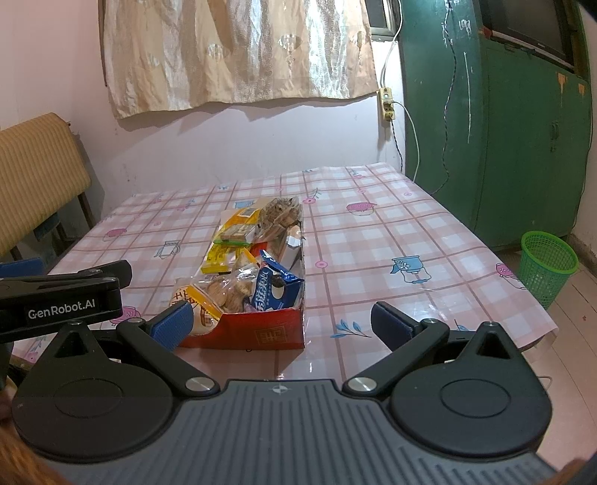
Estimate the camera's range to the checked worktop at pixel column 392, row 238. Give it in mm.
438 mm, roughly.
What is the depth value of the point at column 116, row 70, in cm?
Estimated at 91 cm.
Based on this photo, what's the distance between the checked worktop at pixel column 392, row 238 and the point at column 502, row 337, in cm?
The distance is about 39 cm.
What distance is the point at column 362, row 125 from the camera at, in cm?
Around 119 cm.
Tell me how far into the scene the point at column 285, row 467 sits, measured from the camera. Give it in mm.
33 mm from the camera.
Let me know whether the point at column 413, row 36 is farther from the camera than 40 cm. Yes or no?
yes
